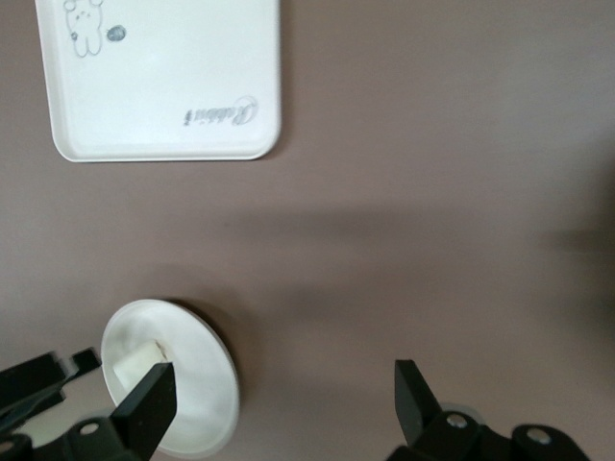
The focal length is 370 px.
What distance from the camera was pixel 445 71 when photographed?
1.003ft

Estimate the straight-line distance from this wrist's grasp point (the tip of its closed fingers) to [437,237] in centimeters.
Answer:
21.5

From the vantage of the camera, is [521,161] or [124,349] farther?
[124,349]

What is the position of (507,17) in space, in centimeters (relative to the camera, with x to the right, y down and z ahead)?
(15.3, -16.6, 28.5)

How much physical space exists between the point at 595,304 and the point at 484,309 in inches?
3.22

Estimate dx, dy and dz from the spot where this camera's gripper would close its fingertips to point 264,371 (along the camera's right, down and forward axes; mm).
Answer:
(-40, 97, 253)

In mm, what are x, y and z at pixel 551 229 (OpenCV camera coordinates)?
(195, -2, 298)

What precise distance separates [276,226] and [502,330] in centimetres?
23.1

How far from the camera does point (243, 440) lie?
1.458 feet

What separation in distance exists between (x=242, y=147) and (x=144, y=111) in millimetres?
127

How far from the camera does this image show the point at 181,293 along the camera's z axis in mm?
440

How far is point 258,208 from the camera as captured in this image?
0.386m

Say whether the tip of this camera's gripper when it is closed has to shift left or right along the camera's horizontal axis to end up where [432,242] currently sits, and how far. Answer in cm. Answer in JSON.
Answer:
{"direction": "right", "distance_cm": 12.1}

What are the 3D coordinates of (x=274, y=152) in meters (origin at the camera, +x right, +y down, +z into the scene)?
(-0.035, -0.079, 0.370)

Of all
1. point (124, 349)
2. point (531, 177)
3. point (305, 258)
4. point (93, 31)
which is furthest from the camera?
point (124, 349)

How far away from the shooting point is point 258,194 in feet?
1.258

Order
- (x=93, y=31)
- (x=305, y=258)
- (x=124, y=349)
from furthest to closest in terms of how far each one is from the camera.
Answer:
1. (x=124, y=349)
2. (x=93, y=31)
3. (x=305, y=258)

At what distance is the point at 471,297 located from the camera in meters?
0.328

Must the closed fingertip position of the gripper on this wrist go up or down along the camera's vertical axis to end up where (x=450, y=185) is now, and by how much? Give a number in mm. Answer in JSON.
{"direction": "up", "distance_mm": 100}

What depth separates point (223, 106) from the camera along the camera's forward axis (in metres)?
0.376

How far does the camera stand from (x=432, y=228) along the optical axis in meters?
0.330

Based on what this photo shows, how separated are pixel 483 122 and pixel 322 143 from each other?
0.458 feet

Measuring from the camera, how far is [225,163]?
1.281ft

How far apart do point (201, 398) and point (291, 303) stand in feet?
0.597

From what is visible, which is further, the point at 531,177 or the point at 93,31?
the point at 93,31

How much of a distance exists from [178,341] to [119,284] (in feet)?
0.357

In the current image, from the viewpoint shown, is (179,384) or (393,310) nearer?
(393,310)
